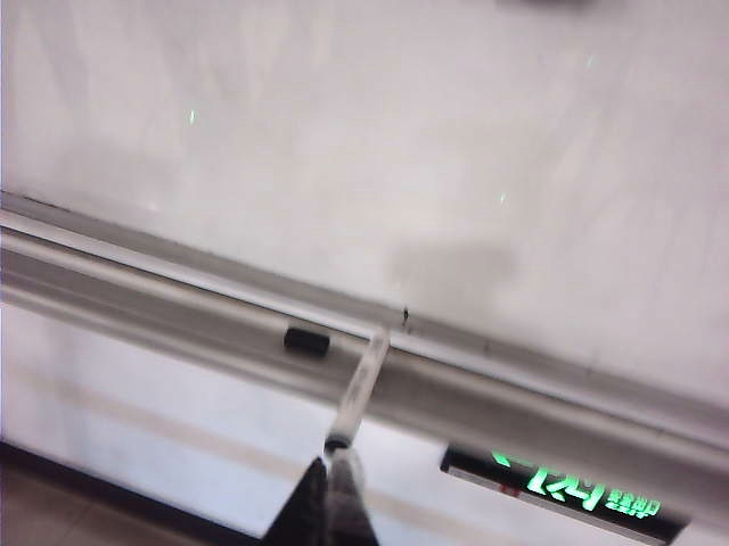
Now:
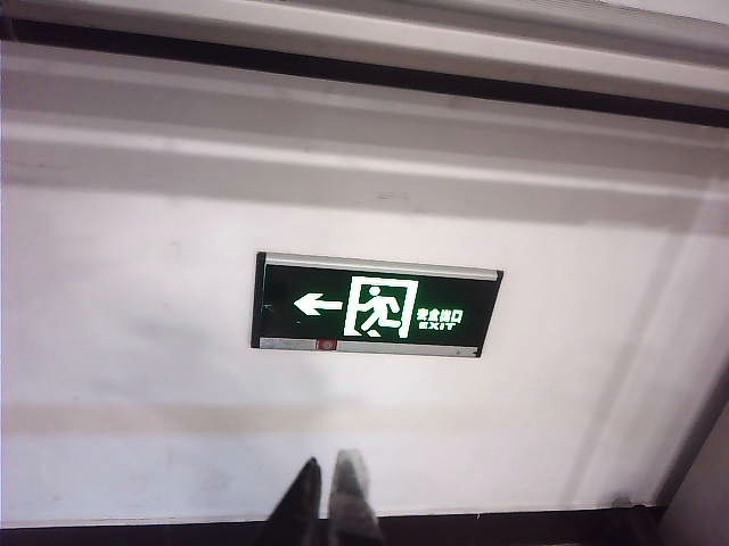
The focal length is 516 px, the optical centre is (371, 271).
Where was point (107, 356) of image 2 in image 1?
[324, 439]
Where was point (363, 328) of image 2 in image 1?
[549, 489]
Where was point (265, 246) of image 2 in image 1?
hidden
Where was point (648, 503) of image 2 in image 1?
out of view
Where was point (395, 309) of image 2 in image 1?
[587, 485]
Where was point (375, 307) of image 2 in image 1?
[566, 477]
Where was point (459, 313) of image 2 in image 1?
[656, 506]
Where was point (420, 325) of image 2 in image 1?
[609, 505]
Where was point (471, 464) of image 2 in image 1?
out of view
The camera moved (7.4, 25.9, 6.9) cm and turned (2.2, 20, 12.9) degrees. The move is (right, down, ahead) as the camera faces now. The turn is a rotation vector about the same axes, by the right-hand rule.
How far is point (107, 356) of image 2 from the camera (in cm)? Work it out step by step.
In image 1: (324, 439)
Lens distortion: small
Corrected for the turn = (324, 439) rotated by (-2.2, -20, -12.9) degrees = (175, 505)
Parallax in y = 505 - 356 = 149 px
Pixels from centre = 505 - 271 = 234 px
Depth = (focal length * move down - pixels from centre * move ahead) / parallax = (516 * 25.9 - 234 * 6.9) / 149 = (13364.4 - 1614.6) / 149 = 11749.8 / 149 = 78.9 cm
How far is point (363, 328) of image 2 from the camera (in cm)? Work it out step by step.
In image 1: (549, 489)
Lens distortion: small
Corrected for the turn = (549, 489) rotated by (-2.2, -20, -12.9) degrees = (408, 473)
Parallax in y = 473 - 328 = 145 px
Pixels from centre = 473 - 271 = 202 px
Depth = (focal length * move down - pixels from centre * move ahead) / parallax = (516 * 25.9 - 202 * 6.9) / 145 = (13364.4 - 1393.8) / 145 = 11970.6 / 145 = 82.6 cm
